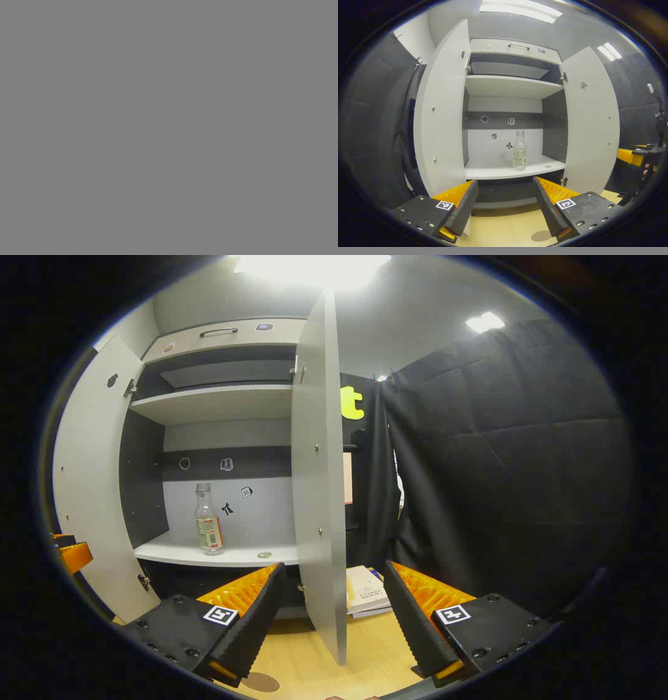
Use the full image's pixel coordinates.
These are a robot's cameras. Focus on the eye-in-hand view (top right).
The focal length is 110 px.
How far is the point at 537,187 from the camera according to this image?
4.79 inches

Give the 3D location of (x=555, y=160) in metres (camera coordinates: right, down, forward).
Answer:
(0.312, 0.245, 0.567)

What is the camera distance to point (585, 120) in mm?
353

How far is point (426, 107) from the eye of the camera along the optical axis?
0.13 m

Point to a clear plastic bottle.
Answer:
(519,150)

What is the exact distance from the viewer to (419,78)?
80.2cm

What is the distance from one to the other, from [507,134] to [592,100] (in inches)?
20.40

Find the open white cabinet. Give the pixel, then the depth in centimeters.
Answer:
(508,87), 53.9 centimeters

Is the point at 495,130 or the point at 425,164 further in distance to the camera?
the point at 495,130

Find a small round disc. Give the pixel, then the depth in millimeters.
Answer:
[547, 166], 483 millimeters

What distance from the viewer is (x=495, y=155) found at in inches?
26.15

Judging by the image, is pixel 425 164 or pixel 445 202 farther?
pixel 425 164

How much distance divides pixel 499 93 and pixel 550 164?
545 millimetres

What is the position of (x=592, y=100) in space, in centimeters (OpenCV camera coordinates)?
(34.2, -10.4, 30.7)

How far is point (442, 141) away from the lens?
199mm

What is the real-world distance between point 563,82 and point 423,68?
4.388 feet

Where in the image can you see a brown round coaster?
(541,236)

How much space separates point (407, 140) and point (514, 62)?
38.72 inches

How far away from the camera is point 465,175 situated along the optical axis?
15.28 inches

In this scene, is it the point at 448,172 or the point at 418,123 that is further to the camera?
the point at 448,172

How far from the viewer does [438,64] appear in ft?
0.47
